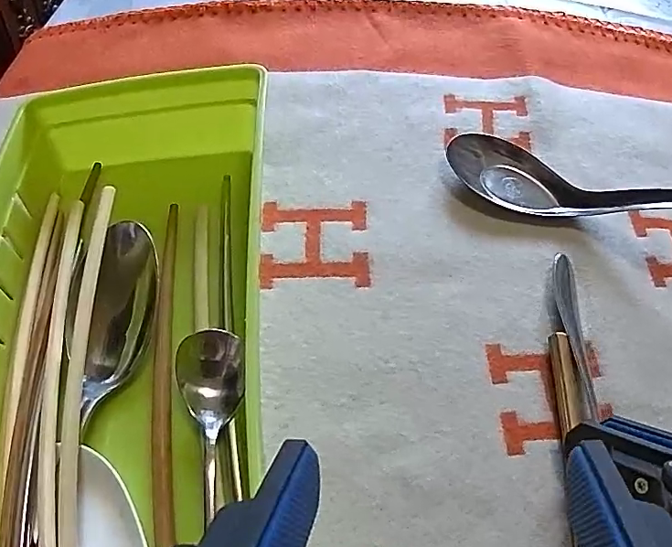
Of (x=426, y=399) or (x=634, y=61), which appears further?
(x=634, y=61)

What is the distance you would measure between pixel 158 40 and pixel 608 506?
1.128 feet

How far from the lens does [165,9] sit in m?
0.34

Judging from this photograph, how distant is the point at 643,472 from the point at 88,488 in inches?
6.97

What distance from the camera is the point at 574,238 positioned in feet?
0.78

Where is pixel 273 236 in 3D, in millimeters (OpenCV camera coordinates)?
(-26, -16, 237)

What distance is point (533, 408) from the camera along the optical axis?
193mm

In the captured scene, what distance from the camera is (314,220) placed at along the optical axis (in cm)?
24.1

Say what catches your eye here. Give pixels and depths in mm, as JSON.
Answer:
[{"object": "white spoon", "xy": [105, 526], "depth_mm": 162}, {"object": "green tray", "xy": [146, 105], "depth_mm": 238}]

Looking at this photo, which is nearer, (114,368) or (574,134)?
(114,368)

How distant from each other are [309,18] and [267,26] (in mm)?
27

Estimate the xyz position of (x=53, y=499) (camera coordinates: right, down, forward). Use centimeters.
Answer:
(-9.6, 7.1, 15.8)

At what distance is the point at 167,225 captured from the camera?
0.23 m

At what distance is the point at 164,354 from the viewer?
198 millimetres

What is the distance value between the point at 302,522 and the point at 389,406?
3.47 inches

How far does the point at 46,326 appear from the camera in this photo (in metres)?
0.20

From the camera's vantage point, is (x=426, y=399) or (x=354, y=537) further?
(x=426, y=399)

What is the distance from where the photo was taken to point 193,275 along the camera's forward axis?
8.68 inches
